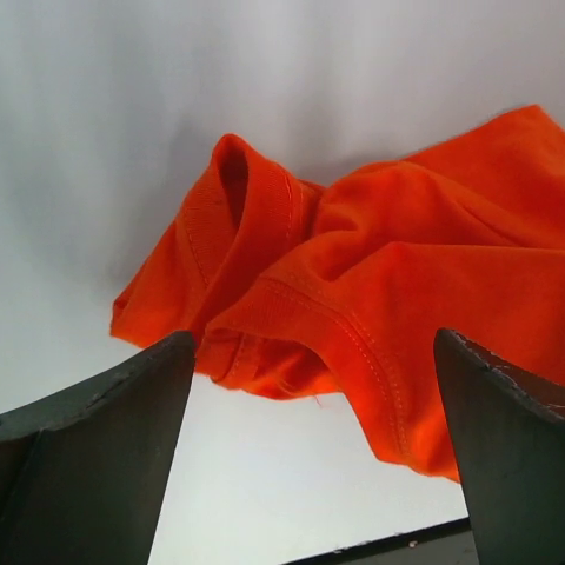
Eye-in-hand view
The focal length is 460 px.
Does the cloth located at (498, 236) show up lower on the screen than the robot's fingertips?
No.
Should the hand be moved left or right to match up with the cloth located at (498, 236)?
Right.
